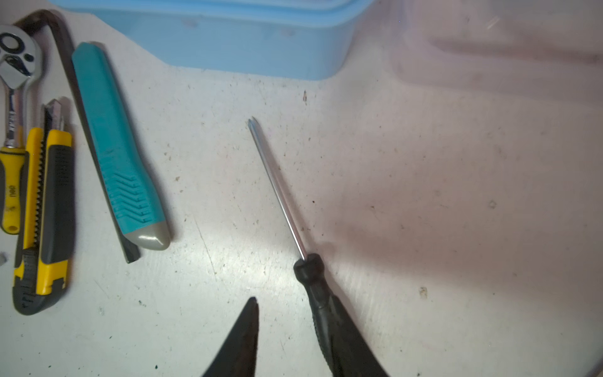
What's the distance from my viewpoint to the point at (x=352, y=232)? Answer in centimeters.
15.0 cm

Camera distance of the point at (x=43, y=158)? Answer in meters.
0.169 m

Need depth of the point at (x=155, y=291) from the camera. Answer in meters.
0.173 m

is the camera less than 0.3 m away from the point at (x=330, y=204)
Yes

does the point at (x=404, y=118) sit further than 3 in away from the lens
Yes

